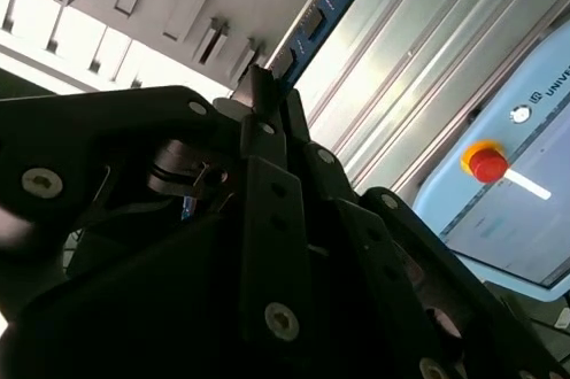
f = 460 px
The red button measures 2.7 centimetres across.
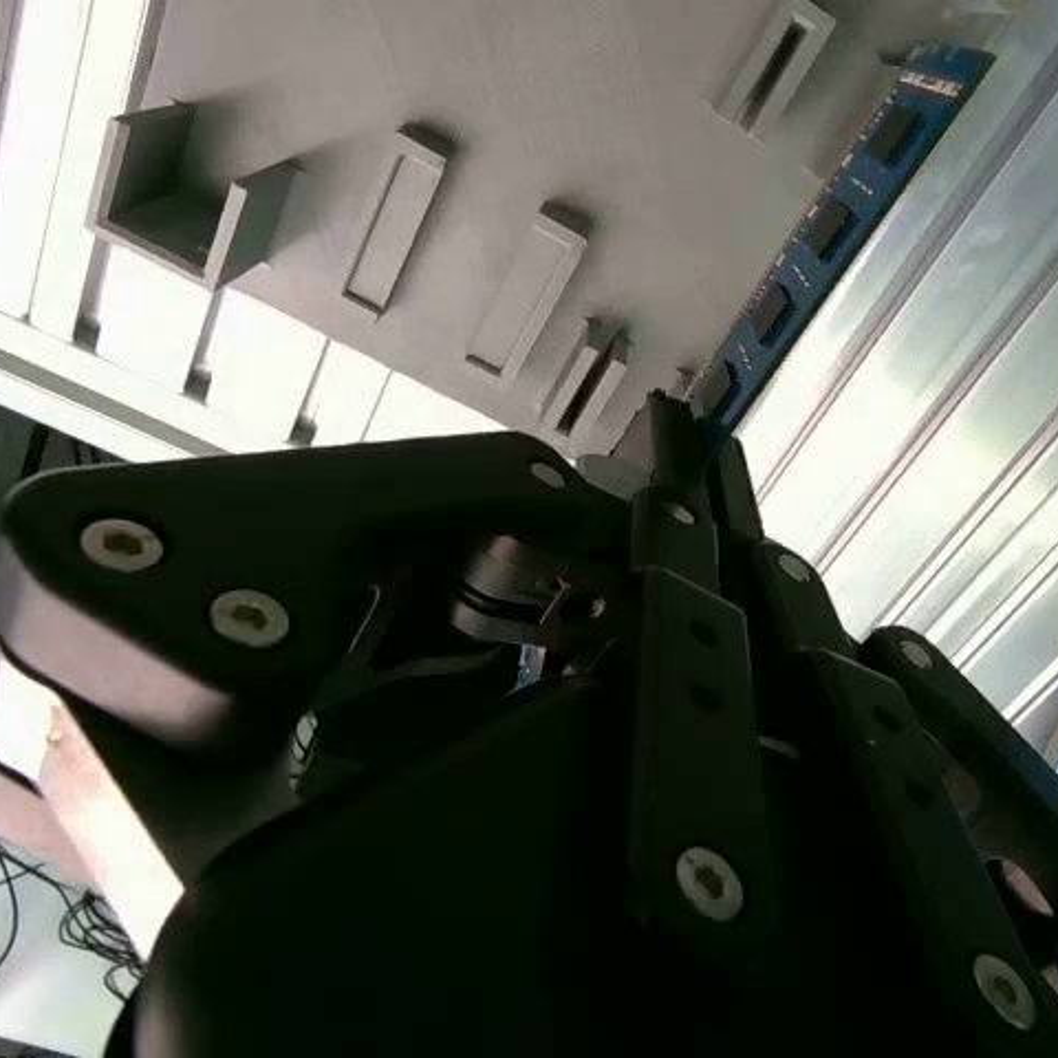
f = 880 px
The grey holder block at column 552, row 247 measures 1.7 centimetres across.
